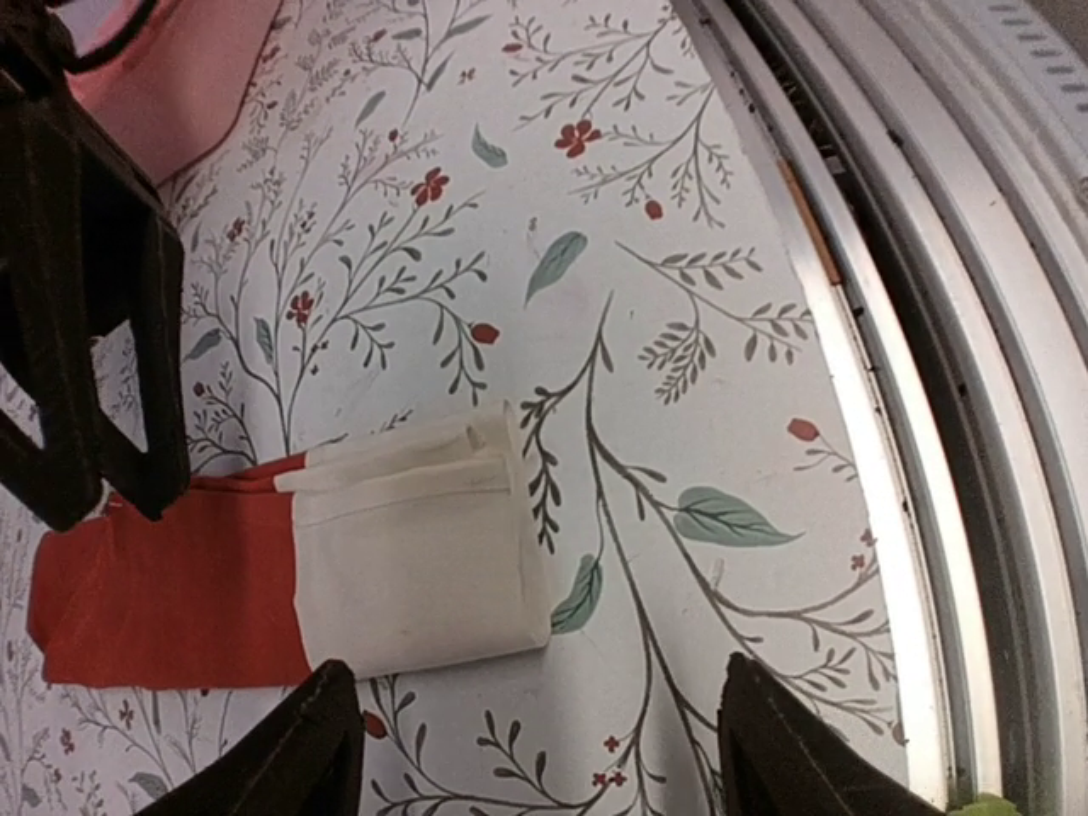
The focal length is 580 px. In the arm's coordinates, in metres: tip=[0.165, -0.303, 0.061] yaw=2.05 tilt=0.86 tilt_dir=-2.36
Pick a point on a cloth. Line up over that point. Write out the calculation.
Cloth: pixel (379, 553)
Going straight down, the gripper lands at: (610, 663)
Error right in the picture ≈ -0.063 m
Error up in the picture ≈ 0.031 m
Picture right, in the arm's axes = (cos(yaw), sin(yaw)) = (cos(2.05), sin(2.05)) = (-0.461, 0.887)
Picture up, in the arm's axes = (-sin(yaw), cos(yaw)) = (-0.887, -0.461)
Move = error right · picture right + error up · picture up = -0.063 · (-0.461, 0.887) + 0.031 · (-0.887, -0.461) = (0.002, -0.070) m
Goal = tip + move = (0.165, -0.303) + (0.002, -0.070) = (0.167, -0.373) m
Length of the move = √(0.002² + (-0.070)²) = 0.070 m
Lined up before the move (within 0.02 m)? 0.070 ≥ 0.02, so no
